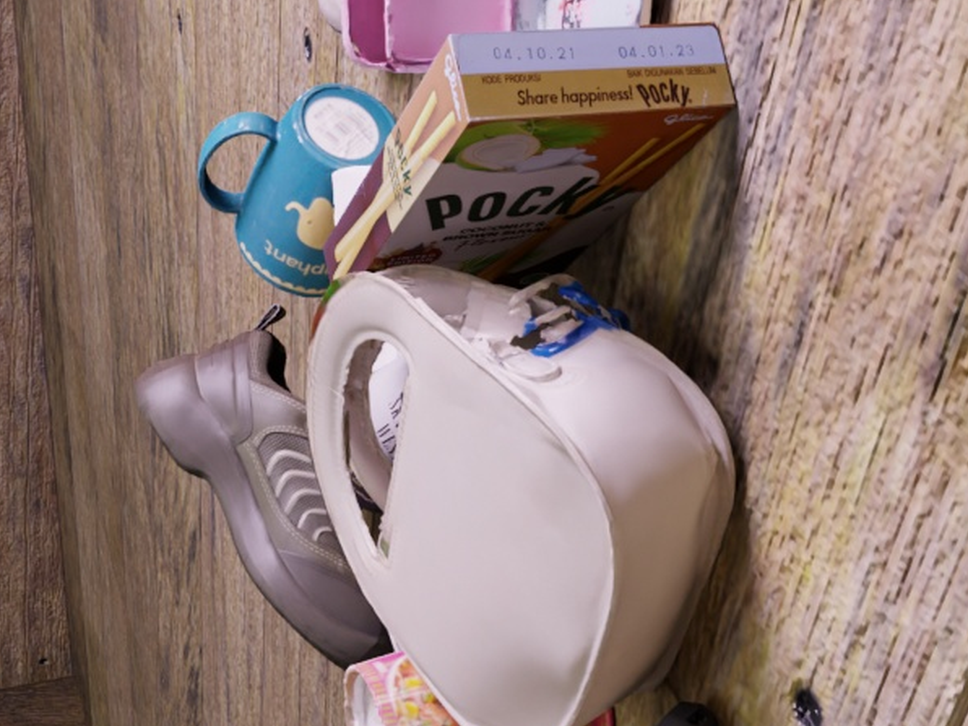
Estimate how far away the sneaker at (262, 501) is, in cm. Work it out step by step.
Edges: (236, 335), (345, 668)
Real size across the view ≈ 22.0 cm
Size in the image = √((345 − 236)² + (668 − 335)²) = 350 px
Focal length ≈ 1490 px
Depth = focal length × real size ÷ size in the image = 1490 × 22.0 ÷ 350 = 93.7 cm
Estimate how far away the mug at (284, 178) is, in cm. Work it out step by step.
Edges: (352, 86), (271, 286)
Real size across the view ≈ 12.3 cm
Size in the image = √((352 − 271)² + (286 − 86)²) = 216 px
Depth = focal length × real size ÷ size in the image = 1490 × 12.3 ÷ 216 = 84.8 cm
